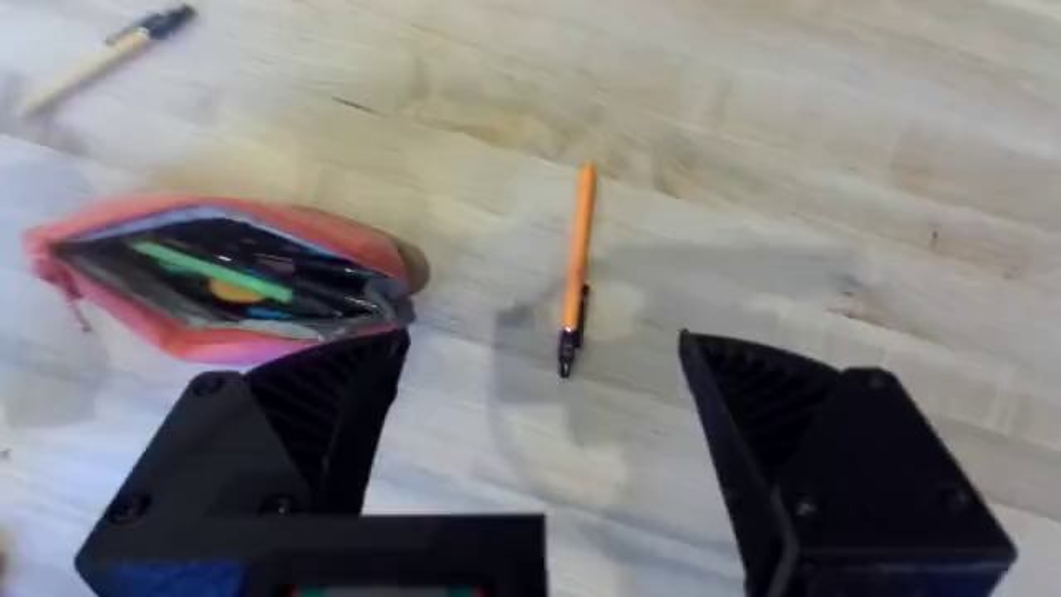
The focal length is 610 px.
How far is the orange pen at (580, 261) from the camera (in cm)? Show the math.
Actual span ≈ 14.6 cm
Endpoints: (566, 377), (592, 163)
Span in the image = √((592 − 566)² + (377 − 163)²) = 216 px
Distance from the camera = focal length × actual span / span in the image = 610 × 14.6 / 216 = 41.2 cm
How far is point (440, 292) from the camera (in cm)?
42.1
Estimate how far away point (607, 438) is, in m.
0.416
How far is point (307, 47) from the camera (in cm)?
42.6
